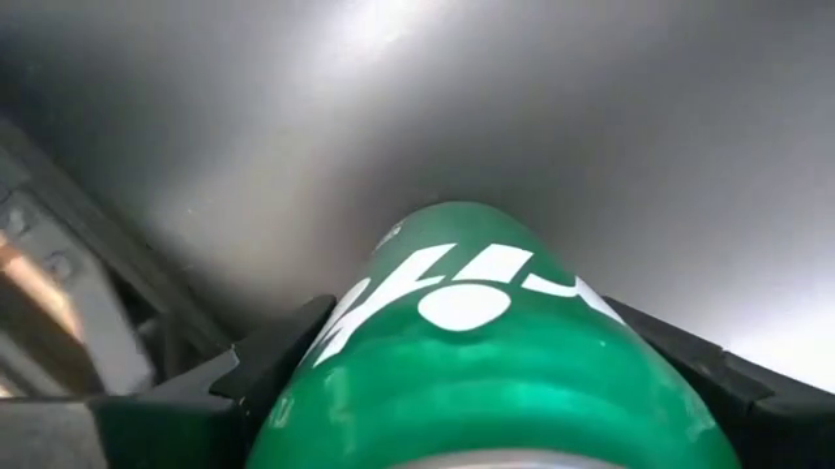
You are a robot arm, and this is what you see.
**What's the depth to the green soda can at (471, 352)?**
Its depth is about 5.4 cm.

